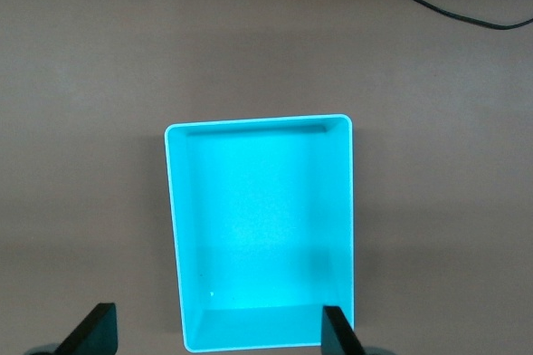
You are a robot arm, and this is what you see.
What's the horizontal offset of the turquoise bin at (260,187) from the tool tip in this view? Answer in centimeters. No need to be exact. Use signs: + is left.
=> -4
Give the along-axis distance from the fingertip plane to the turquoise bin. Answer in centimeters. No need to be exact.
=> 40
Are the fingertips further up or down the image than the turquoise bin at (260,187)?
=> down
